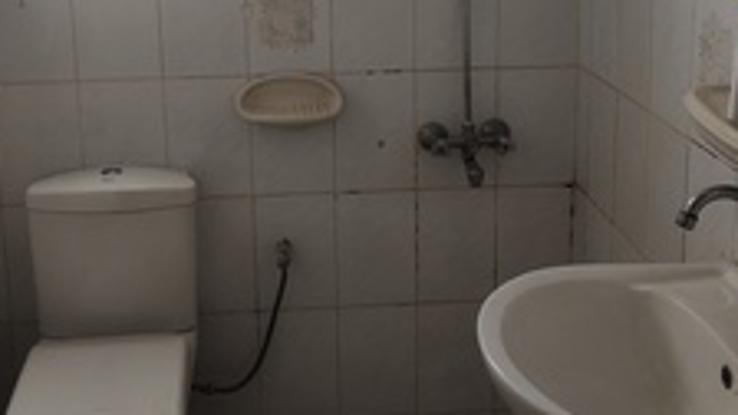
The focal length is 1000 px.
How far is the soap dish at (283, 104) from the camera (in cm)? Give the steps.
Edge pixels: (236, 104), (343, 99)
True span ≈ 25.1 cm
Apparent span = √((343 − 236)² + (104 − 99)²) = 107 px
Depth = focal length × true span / apparent span = 1000 × 25.1 / 107 = 234.6 cm
